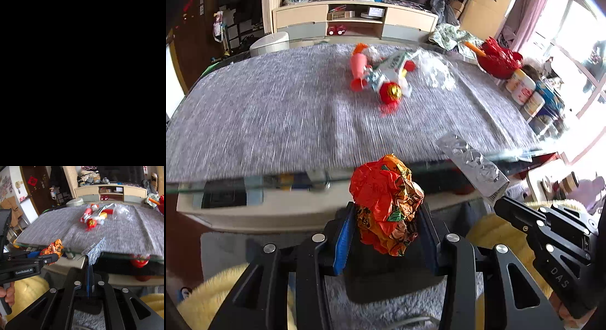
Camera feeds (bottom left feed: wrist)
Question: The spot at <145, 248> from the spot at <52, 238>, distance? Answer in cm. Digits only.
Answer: 33.9

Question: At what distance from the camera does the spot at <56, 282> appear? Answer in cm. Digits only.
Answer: 56.8

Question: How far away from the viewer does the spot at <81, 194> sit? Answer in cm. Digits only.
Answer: 137.6

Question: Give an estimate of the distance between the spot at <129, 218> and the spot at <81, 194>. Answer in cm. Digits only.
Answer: 150.7

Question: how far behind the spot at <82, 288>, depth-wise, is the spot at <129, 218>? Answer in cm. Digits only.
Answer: 21.3

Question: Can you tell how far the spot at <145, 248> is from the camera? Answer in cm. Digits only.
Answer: 17.2

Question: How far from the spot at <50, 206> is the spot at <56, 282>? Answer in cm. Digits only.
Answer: 250.7

